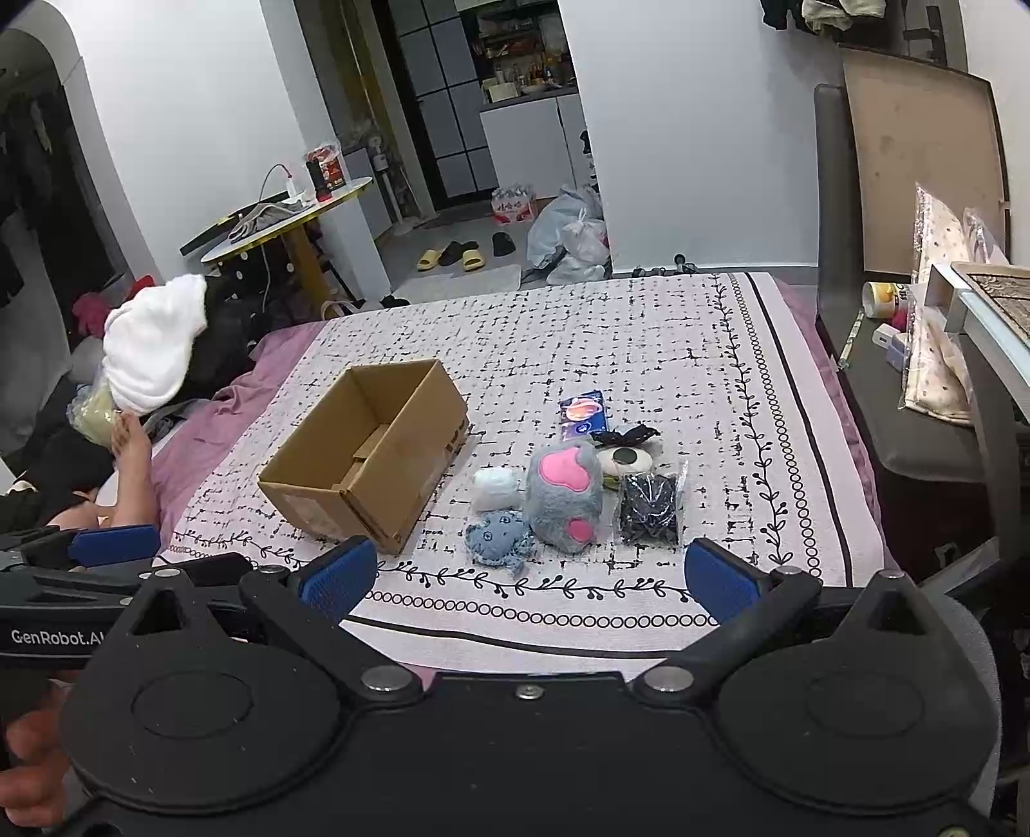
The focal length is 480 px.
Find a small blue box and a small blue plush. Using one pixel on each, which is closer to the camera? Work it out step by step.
Small blue box: at (580, 416), depth ≈ 55.5 cm
Small blue plush: at (499, 541), depth ≈ 44.3 cm
Depths: 44.3 < 55.5
Closer to the camera: small blue plush
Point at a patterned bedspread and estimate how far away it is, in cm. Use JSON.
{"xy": [702, 358], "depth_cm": 61.9}
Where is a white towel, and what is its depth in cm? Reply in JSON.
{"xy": [148, 335], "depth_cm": 84.4}
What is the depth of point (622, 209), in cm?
163.6
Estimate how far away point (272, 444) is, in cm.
66.9
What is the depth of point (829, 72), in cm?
104.5
